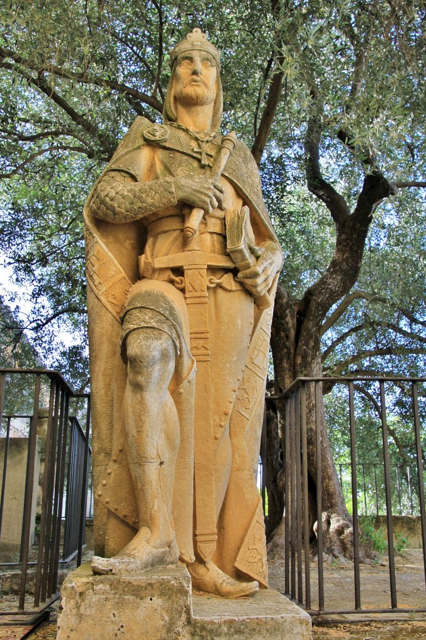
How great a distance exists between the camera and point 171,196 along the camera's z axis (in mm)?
4031

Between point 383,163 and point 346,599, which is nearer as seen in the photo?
point 346,599

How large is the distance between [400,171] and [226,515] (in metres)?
5.67

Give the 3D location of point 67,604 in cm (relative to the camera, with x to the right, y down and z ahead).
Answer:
(-62, 120, 295)

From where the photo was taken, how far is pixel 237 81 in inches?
324

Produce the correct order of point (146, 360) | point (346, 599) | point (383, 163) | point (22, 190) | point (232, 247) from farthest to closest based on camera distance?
point (22, 190) → point (383, 163) → point (346, 599) → point (232, 247) → point (146, 360)

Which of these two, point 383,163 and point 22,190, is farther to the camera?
point 22,190

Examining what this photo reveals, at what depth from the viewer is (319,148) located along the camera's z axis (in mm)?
10312

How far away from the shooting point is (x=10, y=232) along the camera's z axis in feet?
33.6

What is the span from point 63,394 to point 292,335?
4376 mm

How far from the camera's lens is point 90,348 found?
13.5 feet

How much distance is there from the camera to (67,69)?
7.03m

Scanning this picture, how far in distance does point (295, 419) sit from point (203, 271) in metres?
1.47

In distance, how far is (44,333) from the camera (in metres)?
10.6

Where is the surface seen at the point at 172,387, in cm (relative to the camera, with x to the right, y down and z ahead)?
(-22, 36, 373)

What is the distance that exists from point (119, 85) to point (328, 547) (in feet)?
19.3

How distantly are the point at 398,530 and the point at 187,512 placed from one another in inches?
297

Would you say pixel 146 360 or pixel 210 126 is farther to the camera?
pixel 210 126

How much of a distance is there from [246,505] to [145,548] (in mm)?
1010

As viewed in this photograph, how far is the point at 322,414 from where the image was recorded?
608 centimetres

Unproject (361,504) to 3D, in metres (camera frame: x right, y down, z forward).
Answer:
(3.51, 4.36, 16.44)

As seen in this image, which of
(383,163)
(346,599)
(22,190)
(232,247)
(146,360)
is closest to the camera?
(146,360)

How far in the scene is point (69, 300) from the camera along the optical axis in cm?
1058
